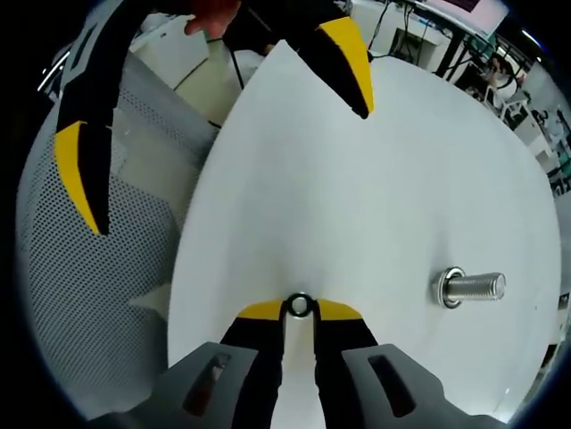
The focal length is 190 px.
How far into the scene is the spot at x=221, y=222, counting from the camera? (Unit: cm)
13.9
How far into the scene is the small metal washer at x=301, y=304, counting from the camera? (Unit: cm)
11.8
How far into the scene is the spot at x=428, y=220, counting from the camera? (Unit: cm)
13.4
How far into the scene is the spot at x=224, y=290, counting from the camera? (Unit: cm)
12.4
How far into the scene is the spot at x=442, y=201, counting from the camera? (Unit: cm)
13.9
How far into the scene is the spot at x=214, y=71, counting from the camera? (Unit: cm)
131.9
